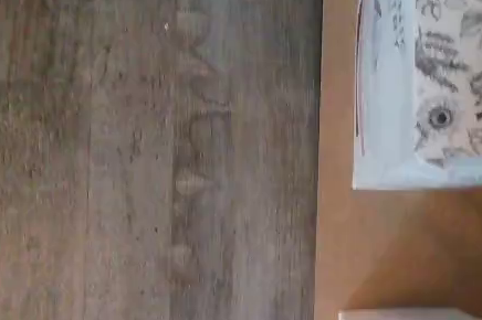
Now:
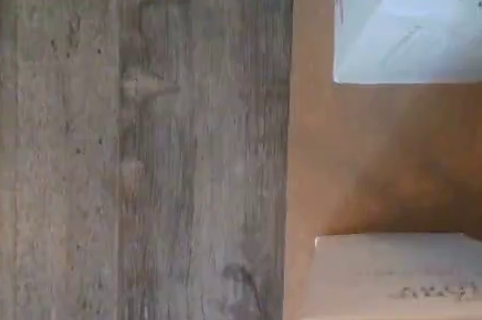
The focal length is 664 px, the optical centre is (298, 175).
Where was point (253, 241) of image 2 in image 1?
[282, 314]
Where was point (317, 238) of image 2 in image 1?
[340, 313]
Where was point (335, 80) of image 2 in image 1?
[353, 186]
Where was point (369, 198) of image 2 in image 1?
[382, 281]
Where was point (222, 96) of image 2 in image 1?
[257, 192]
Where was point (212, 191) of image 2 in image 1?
[248, 271]
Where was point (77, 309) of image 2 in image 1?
out of view
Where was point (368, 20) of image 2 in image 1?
[388, 170]
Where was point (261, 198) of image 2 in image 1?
[289, 277]
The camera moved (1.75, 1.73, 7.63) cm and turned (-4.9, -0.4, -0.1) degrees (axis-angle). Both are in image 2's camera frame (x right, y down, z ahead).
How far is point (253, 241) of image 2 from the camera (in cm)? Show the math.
Match in image 1: (282, 314)
Lens distortion: small
With the camera's turn undone = (282, 314) rotated by (4.9, 0.4, 0.1) degrees = (287, 256)
Shift in x = 287 − 253 = 34 px
Pixels from centre = 287 − 298 = -11 px
Depth = (focal length × move right − pixels from centre × move ahead) / shift = (664 × 1.75 − (-11) × 7.63) / 34 = (1162 − (-83.93)) / 34 = 1245.93 / 34 = 36.6 cm
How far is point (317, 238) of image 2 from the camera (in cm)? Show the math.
Match in image 1: (340, 313)
Lens distortion: small
With the camera's turn undone = (340, 313) rotated by (4.9, 0.4, 0.1) degrees = (344, 255)
Shift in x = 344 − 317 = 27 px
Pixels from centre = 344 − 298 = 46 px
Depth = (focal length × move right − pixels from centre × move ahead) / shift = (664 × 1.75 − 46 × 7.63) / 27 = (1162 − 350.98) / 27 = 811.02 / 27 = 30.0 cm
